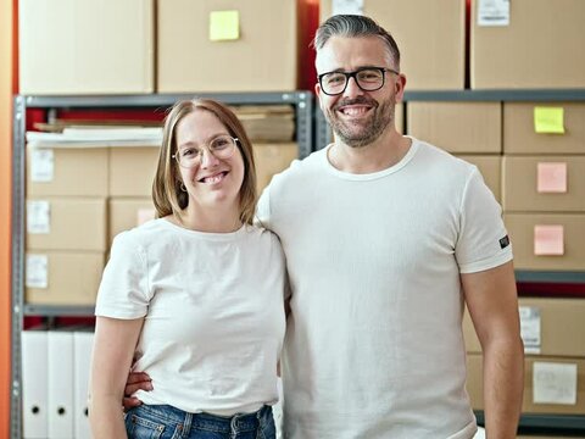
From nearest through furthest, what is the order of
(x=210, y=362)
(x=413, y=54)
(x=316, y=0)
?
(x=210, y=362), (x=413, y=54), (x=316, y=0)

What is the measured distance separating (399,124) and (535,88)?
0.44 metres

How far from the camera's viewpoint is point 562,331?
9.30ft

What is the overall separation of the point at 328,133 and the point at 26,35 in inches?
42.7

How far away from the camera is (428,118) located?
2.84m

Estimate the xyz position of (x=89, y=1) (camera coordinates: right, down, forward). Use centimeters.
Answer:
(-68, -73, 297)

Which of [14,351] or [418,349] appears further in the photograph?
[14,351]

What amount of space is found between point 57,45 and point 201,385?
5.77 ft

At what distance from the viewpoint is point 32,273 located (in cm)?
304

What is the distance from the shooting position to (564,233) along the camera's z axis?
9.28 ft

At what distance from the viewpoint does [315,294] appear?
5.67 feet

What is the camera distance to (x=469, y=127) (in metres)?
2.83

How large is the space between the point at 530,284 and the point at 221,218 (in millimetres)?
1812

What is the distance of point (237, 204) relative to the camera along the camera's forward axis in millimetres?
1784

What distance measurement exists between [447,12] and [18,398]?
193 cm

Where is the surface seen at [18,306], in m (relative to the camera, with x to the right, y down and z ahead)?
(-0.94, 0.30, 3.05)

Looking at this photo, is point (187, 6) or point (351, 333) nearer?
point (351, 333)

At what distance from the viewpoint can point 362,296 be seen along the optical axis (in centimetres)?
169

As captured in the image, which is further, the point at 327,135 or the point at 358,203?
the point at 327,135

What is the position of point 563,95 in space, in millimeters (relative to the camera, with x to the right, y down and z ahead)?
(847, -387, 2796)

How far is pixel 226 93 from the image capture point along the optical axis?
292 centimetres

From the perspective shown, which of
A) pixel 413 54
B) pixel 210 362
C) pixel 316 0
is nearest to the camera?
pixel 210 362

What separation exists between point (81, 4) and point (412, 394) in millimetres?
1906
